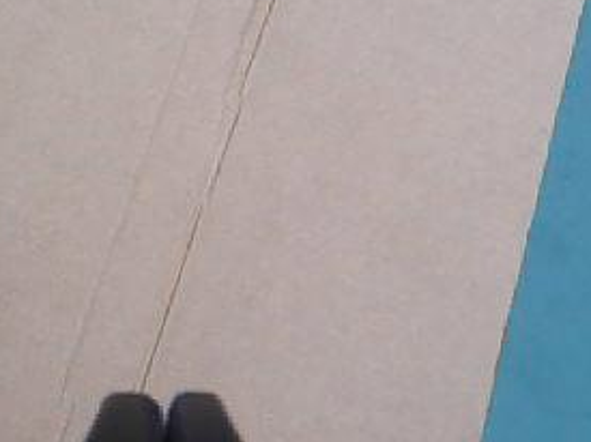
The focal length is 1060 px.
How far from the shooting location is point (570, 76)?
1.194 feet

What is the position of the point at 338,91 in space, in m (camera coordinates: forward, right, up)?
(0.337, 0.013, 0.041)

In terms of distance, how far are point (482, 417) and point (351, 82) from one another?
0.356 ft

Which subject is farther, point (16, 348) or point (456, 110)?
point (456, 110)

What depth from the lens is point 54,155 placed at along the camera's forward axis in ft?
0.992

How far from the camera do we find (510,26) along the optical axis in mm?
362

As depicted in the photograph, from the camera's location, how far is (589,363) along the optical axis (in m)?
0.340

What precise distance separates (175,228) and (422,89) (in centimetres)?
9.5

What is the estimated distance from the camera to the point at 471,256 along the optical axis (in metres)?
0.337

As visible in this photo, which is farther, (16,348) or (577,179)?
(577,179)

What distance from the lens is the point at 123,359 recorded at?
0.294m

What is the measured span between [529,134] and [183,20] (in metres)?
0.117

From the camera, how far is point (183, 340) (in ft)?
0.989

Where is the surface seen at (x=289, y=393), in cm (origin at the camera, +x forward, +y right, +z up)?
(30.8, -0.2, -4.9)

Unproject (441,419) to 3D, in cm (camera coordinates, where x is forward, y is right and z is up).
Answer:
(32.0, 4.2, -5.8)

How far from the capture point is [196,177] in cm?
31.5

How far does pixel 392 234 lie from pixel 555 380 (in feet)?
0.213

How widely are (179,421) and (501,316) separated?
0.237 metres

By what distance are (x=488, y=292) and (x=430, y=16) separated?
9.2 centimetres

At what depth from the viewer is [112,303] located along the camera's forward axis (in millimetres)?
297
